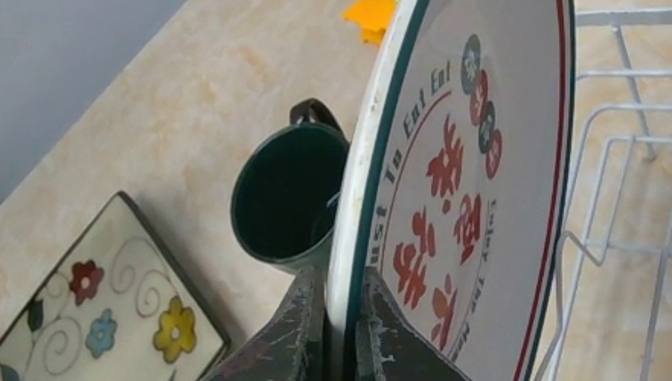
The depth of point [75, 223] minus the depth of point [232, 241] comes out to 12 centimetres.
Relative to point [273, 208], point [61, 131] is further back by 35 centimetres.
The distance between the camera and point [619, 313] comes out to 34 centimetres.
Point [8, 284] has a depth from the camera of 66 centimetres.
The image puts point [409, 166] at a depth of 15 centimetres.
